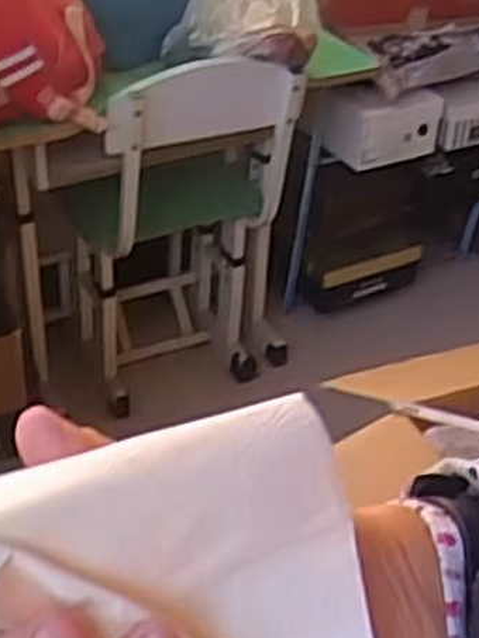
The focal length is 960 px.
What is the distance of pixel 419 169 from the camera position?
7.040 ft

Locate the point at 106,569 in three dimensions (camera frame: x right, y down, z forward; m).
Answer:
(-0.037, 0.069, 0.267)

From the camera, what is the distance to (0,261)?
1.731 m

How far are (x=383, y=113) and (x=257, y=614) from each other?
182.6 centimetres

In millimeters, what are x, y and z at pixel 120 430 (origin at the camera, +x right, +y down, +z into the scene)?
(-245, 227, 1974)

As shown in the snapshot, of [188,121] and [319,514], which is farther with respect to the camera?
[188,121]

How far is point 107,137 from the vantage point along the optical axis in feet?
5.068

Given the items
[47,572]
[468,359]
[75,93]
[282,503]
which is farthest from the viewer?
[75,93]

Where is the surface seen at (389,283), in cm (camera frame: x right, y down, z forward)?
(36.0, -8.6, 234.2)

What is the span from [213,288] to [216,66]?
29.59 inches

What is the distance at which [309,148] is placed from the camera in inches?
78.25

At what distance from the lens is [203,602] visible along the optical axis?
11.05 inches

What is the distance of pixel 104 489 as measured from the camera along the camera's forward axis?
0.265 metres

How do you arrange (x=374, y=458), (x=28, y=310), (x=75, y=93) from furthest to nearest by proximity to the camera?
(x=28, y=310)
(x=75, y=93)
(x=374, y=458)

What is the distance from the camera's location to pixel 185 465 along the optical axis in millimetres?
276

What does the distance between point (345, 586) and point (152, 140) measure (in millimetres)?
1361

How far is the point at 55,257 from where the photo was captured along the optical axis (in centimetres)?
194.8

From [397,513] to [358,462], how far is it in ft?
2.185

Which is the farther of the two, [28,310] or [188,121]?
[28,310]

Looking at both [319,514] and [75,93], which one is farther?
[75,93]

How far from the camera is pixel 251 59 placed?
158.0 centimetres

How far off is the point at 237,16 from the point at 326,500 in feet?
4.728

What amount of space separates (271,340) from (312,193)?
13.25 inches
